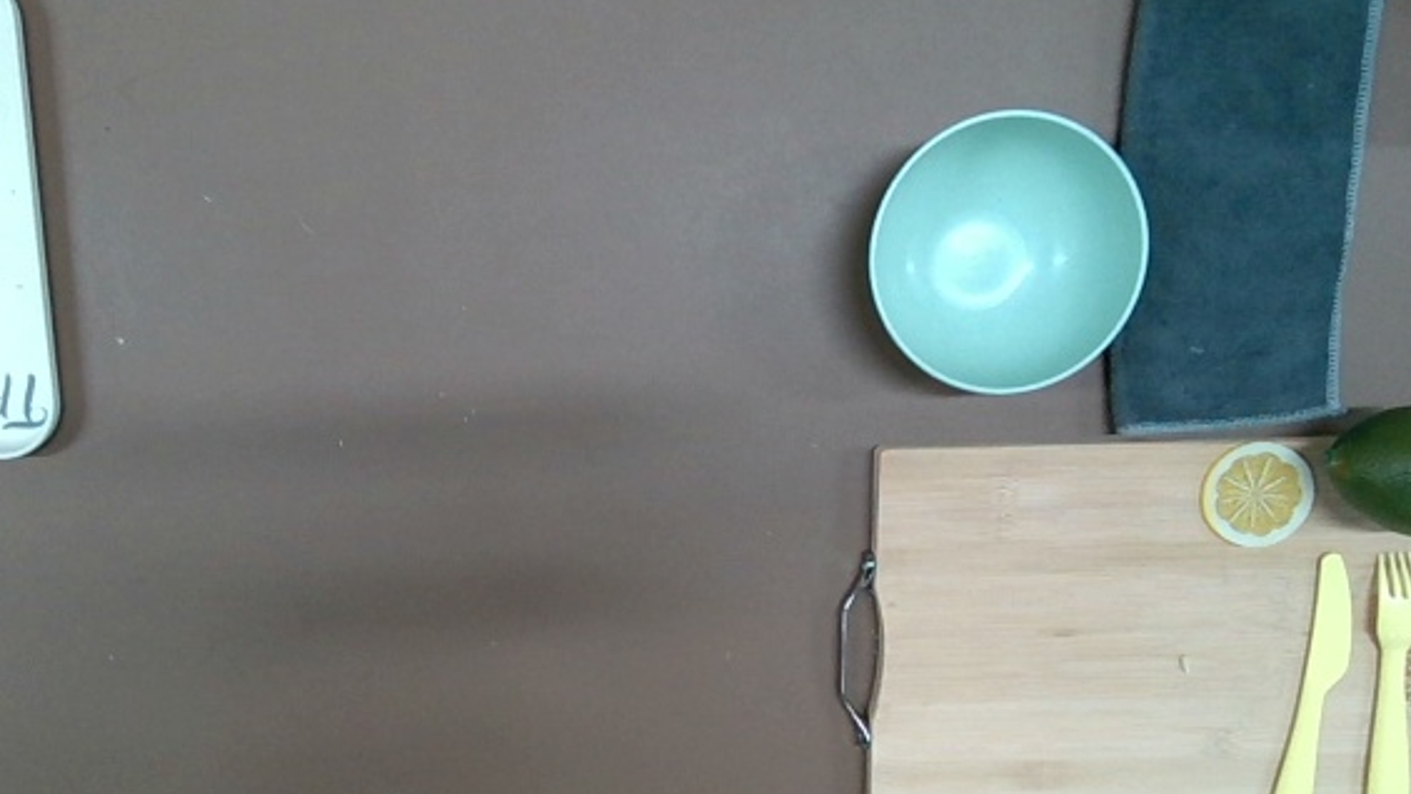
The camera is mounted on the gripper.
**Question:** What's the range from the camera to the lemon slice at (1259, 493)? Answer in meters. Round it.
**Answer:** about 0.52 m

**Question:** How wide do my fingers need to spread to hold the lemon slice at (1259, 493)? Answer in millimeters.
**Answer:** about 62 mm

